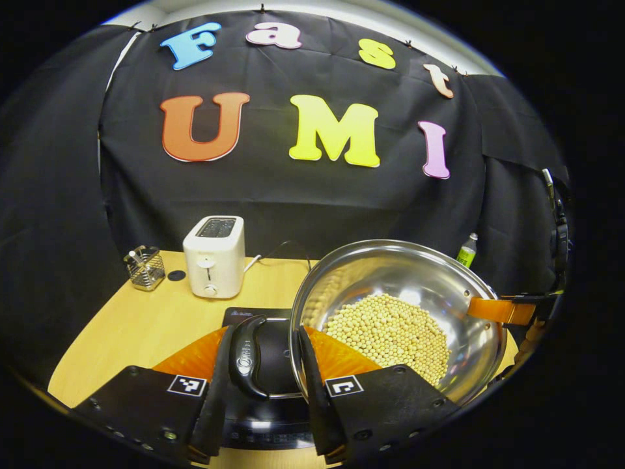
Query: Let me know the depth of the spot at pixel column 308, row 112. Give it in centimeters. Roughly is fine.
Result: about 59 cm
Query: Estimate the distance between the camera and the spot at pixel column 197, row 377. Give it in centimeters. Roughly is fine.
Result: about 6 cm
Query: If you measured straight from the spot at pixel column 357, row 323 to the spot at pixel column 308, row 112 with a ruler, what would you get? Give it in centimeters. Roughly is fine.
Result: about 69 cm
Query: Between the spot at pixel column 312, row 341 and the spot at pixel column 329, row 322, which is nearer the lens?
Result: the spot at pixel column 312, row 341
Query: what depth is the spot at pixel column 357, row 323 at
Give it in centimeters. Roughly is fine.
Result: about 21 cm
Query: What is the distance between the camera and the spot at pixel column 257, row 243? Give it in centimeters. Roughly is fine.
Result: about 68 cm
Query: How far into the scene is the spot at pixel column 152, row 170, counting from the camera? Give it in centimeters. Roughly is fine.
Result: about 49 cm
